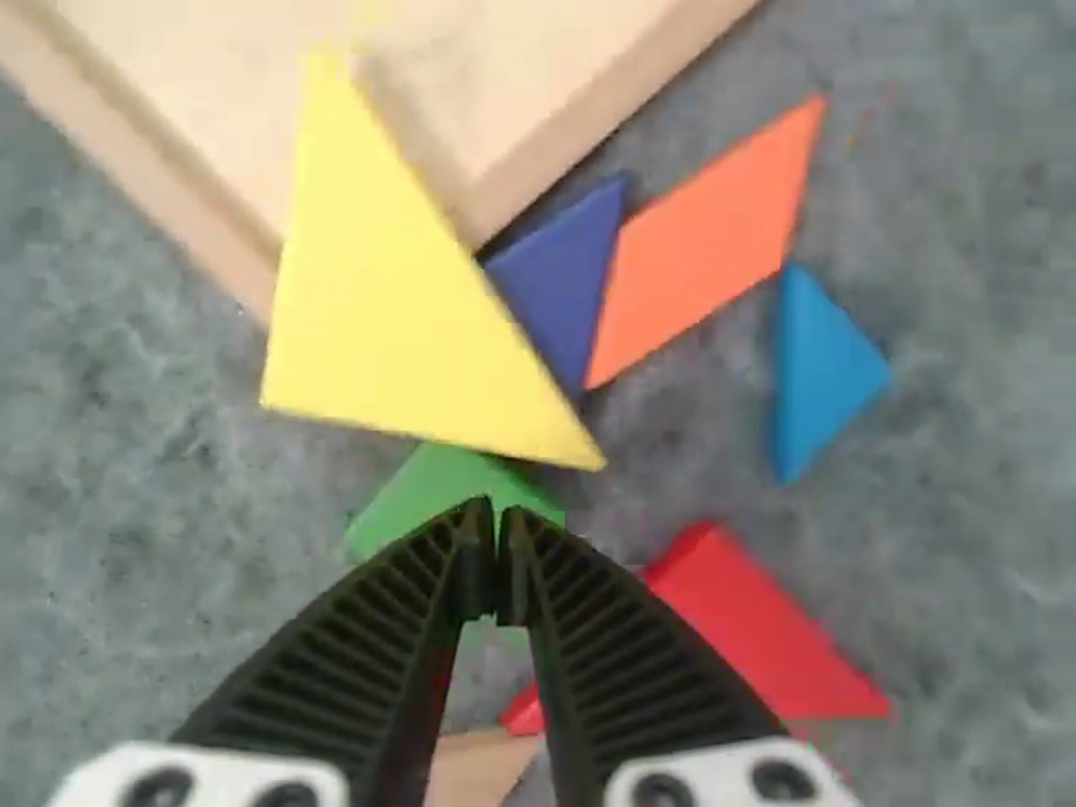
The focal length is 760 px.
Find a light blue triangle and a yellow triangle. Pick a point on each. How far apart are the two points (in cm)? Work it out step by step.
Light blue triangle: at (816, 369), depth ≈ 16.4 cm
Yellow triangle: at (395, 320), depth ≈ 14.0 cm
Difference in the image plane ≈ 8.6 cm
Depth difference = 16.4 − 14.0 = 2.4 cm
Distance = √(difference in the image plane² + depth difference²) = √(8.6² + 2.4²) = 8.9 cm
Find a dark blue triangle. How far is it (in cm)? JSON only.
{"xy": [564, 276], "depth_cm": 15.4}
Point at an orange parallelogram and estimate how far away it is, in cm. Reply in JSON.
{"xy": [706, 237], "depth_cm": 15.5}
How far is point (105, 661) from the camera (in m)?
0.171
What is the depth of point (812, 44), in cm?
15.7
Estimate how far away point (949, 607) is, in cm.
19.0
